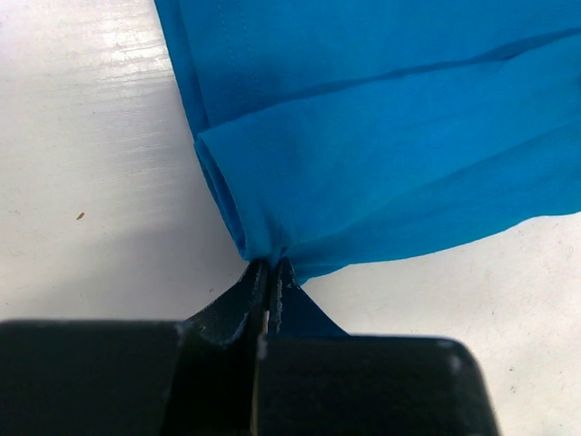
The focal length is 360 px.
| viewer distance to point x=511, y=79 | 14.3 centimetres. |
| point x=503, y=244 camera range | 18.2 centimetres. |
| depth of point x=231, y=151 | 11.4 centimetres. |
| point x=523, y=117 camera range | 14.8 centimetres. |
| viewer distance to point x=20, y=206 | 12.3 centimetres. |
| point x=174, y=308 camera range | 14.9 centimetres. |
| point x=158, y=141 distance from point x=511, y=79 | 14.1 centimetres. |
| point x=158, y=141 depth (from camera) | 12.7 centimetres. |
